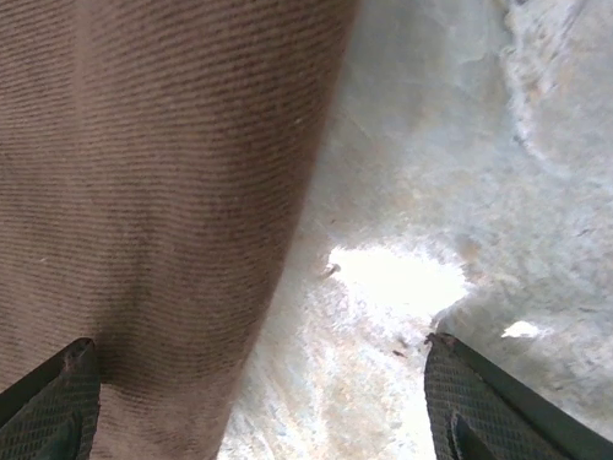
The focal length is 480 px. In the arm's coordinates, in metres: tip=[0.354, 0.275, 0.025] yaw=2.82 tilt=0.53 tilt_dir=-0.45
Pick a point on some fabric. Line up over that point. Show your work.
Fabric: at (97, 71)
Going straight down, the gripper lands at: (303, 312)
Offset right in the image ≈ -0.032 m
Offset up in the image ≈ 0.055 m
Image right, in the arm's axes = (cos(yaw), sin(yaw)) = (cos(2.82), sin(2.82)) = (-0.949, 0.316)
Image up, in the arm's axes = (-sin(yaw), cos(yaw)) = (-0.316, -0.949)
Move = offset right × image right + offset up × image up = -0.032 × (-0.949, 0.316) + 0.055 × (-0.316, -0.949) = (0.013, -0.062) m
Goal = tip + move = (0.354, 0.275) + (0.013, -0.062) = (0.367, 0.213) m
Length of the move = √(0.013² + (-0.062)²) = 0.063 m
Lined up before the move (within 0.02 m)? 0.063 ≥ 0.02, so no
